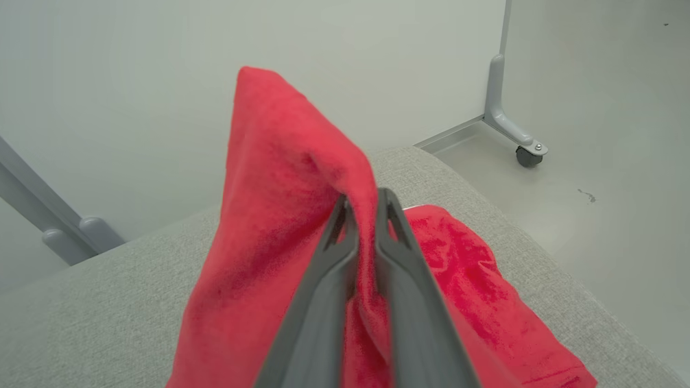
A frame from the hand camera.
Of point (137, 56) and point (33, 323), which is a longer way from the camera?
Point (137, 56).
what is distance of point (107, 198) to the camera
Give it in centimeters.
62.4 cm.
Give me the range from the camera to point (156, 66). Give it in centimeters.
52.7 cm.
